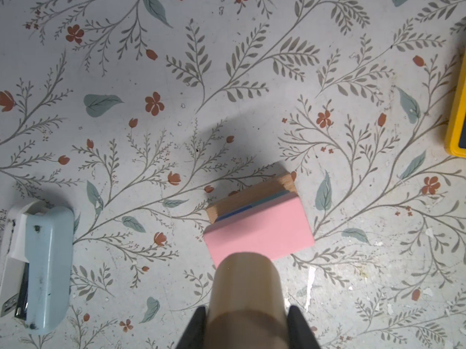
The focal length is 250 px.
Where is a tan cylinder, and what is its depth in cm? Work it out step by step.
Pixel: (247, 340)
Opposite edges: (208, 310), (285, 318)
Size in pixels = sqrt((285 - 208)**2 + (318 - 310)**2) = 77 px
Actual size ~ 2.7 cm
Depth = focal length * actual size / size in pixels = 250 * 2.7 / 77 = 8.8 cm
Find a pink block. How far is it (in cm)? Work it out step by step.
Pixel: (271, 231)
Opposite edges: (210, 255), (306, 217)
Size in pixels = sqrt((306 - 210)**2 + (255 - 217)**2) = 103 px
Actual size ~ 5.9 cm
Depth = focal length * actual size / size in pixels = 250 * 5.9 / 103 = 14.3 cm
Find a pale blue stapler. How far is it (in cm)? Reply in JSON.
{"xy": [30, 293], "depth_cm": 20.0}
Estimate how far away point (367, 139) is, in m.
0.21
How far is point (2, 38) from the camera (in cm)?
20.1
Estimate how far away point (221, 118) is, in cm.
20.7
